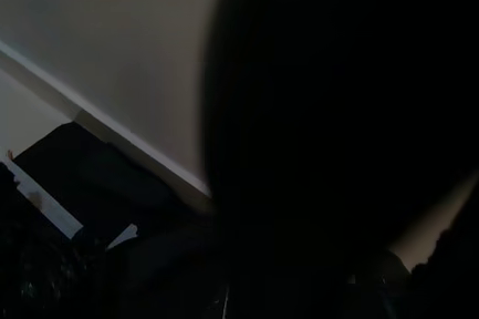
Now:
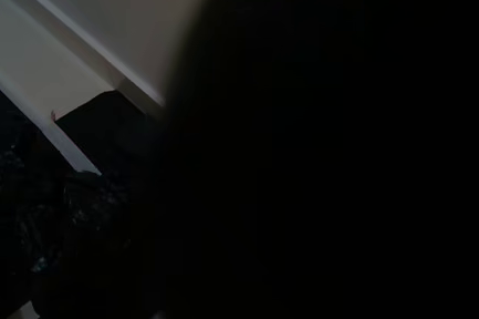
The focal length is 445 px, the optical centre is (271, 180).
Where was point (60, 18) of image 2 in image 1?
[9, 55]
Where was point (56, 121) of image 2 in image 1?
[14, 159]
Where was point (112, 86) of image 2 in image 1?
[69, 119]
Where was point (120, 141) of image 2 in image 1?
[81, 173]
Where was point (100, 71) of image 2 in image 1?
[56, 105]
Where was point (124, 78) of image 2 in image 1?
[81, 110]
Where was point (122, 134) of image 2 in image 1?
[83, 166]
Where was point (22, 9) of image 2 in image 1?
out of view
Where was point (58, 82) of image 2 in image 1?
[13, 120]
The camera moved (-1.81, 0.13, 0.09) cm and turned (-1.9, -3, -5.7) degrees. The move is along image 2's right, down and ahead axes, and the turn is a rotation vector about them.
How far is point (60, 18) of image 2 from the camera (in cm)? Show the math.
Same point in image 1: (9, 55)
Lens distortion: small
With the camera's turn undone = (9, 55) rotated by (1.9, 3, 5.7) degrees = (51, 19)
Shift in x = 51 - 60 = -9 px, too small to triangulate
Depth ≈ 90.6 cm
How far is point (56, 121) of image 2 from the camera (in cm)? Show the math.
Same point in image 1: (14, 159)
Lens distortion: small
With the camera's turn undone = (14, 159) rotated by (1.9, 3, 5.7) degrees = (47, 121)
Shift in x = 47 - 56 = -9 px, too small to triangulate
Depth ≈ 87.7 cm
